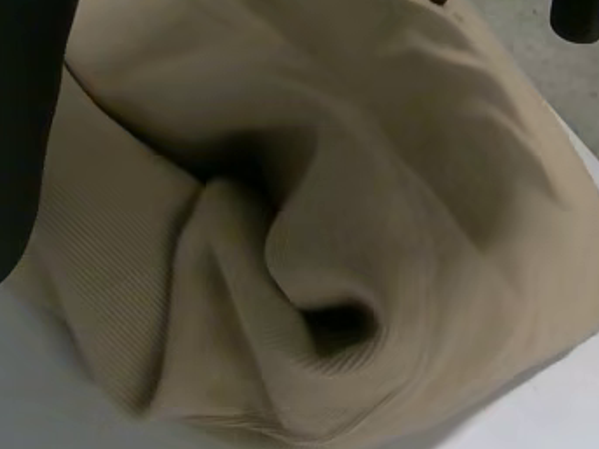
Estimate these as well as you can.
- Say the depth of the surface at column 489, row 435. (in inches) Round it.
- roughly 8in
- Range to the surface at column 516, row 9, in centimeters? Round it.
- roughly 69cm
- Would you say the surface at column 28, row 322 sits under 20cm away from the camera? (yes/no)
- yes
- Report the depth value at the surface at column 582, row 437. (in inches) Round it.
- roughly 9in
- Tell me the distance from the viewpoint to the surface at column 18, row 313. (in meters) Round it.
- roughly 0.13m
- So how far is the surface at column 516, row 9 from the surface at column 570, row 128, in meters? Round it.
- roughly 0.14m
